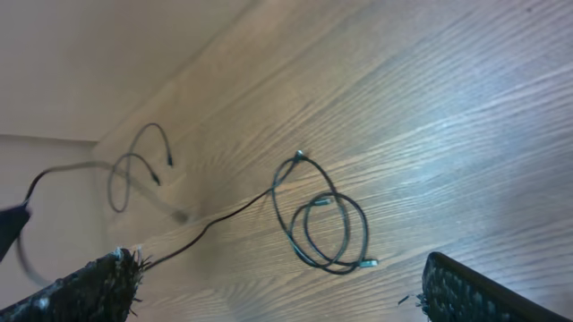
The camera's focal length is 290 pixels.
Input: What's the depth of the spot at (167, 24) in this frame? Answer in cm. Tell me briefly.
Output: It's roughly 59.3 centimetres from the lens.
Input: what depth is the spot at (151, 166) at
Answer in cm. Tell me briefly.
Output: I'd say 80.4 centimetres.
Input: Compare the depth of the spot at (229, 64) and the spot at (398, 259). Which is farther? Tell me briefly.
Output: The farther one is the spot at (229, 64).
